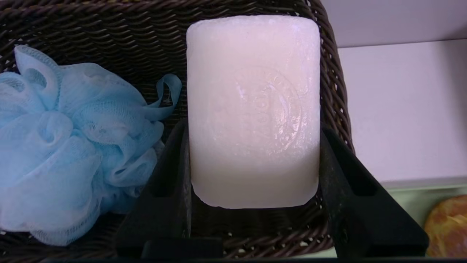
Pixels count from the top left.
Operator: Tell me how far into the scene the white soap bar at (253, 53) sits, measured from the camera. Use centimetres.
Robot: 10.1 centimetres
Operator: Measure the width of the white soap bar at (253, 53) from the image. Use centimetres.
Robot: 6.1 centimetres
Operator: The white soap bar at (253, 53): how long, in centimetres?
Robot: 8.6 centimetres
